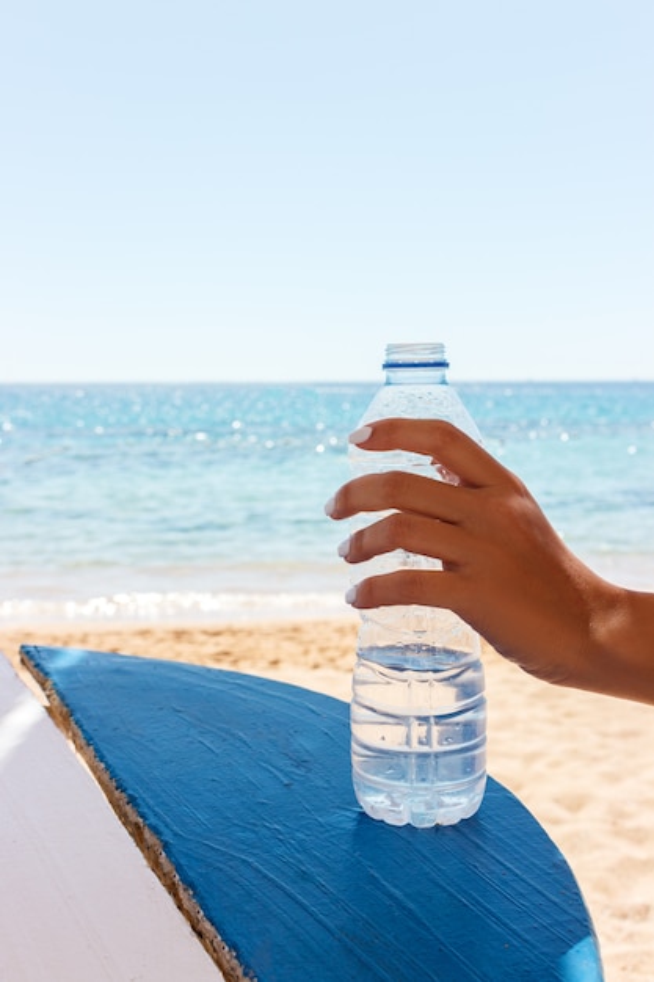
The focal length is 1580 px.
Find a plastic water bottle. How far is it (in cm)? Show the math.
Location: (416, 645)
Endpoints: (406, 344), (421, 824)
Size in pixels = sqrt((421 - 406)^2 + (824 - 344)^2) = 480 px
Physical size ≈ 23.5 cm
Depth = focal length * physical size / size in pixels = 1580 * 23.5 / 480 = 77.4 cm
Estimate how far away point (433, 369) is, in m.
0.74
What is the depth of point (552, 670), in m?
0.62
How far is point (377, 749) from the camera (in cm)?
75.7
